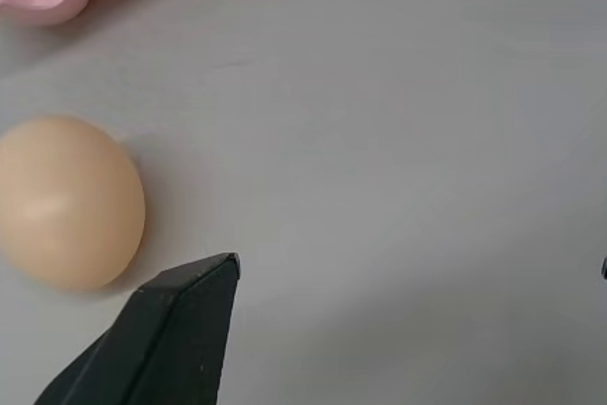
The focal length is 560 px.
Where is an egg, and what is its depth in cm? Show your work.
Pixel: (61, 196)
Edges: (62, 117), (62, 288)
Size in the image = 288 - 117 = 171 px
True size ≈ 4.6 cm
Distance from the camera = focal length * true size / size in the image = 560 * 4.6 / 171 = 15.1 cm
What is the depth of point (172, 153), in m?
0.171
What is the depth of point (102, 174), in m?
0.144
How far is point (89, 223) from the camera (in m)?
0.139
